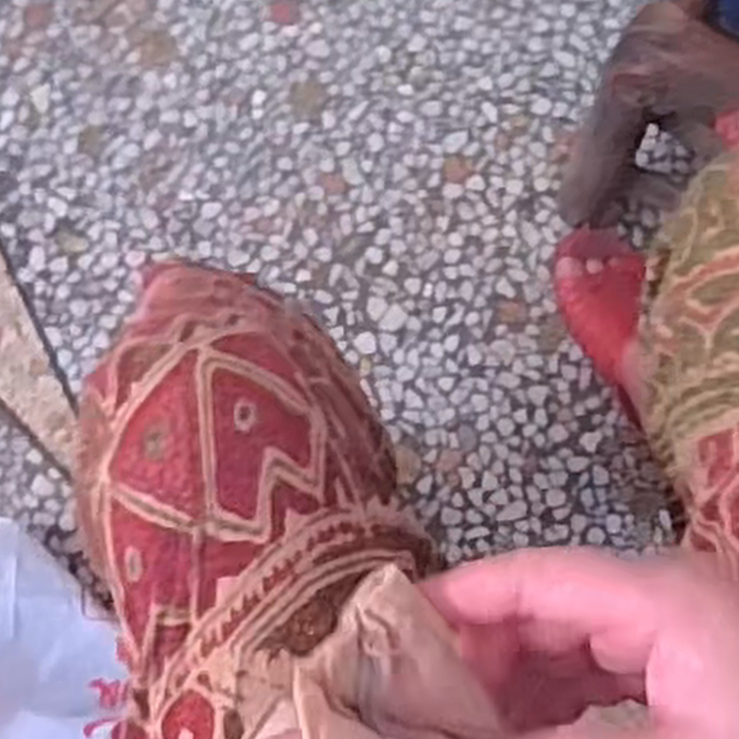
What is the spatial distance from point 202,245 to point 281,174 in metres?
0.087

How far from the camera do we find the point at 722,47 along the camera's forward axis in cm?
60.1

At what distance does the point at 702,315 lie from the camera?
414mm

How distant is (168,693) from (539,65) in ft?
2.279

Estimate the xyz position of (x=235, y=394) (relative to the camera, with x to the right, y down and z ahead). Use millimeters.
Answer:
(-46, 9, 388)

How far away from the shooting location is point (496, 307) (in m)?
0.886

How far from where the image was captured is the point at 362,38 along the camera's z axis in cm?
93.9

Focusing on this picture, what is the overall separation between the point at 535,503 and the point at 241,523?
506 mm

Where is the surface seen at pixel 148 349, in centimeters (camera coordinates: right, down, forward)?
(-7.8, -0.6, 40.3)

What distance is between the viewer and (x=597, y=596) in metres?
0.257

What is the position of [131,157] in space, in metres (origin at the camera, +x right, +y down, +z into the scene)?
(-0.194, -0.174, 0.933)

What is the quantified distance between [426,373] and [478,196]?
0.152 meters

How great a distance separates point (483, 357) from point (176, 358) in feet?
1.681

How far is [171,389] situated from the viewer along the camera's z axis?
1.266 ft

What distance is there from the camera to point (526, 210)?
89.9cm

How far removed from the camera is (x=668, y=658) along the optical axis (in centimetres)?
24.7

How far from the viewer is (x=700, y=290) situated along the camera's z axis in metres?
0.415
